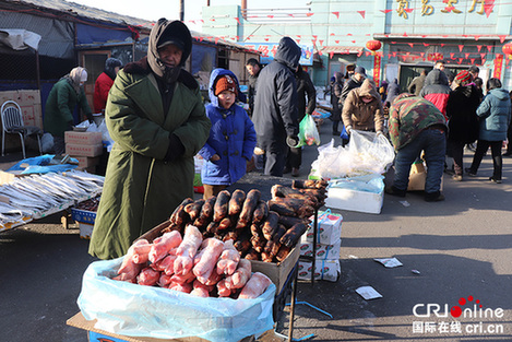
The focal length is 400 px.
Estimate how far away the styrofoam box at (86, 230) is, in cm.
475.4
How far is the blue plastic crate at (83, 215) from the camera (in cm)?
469.5
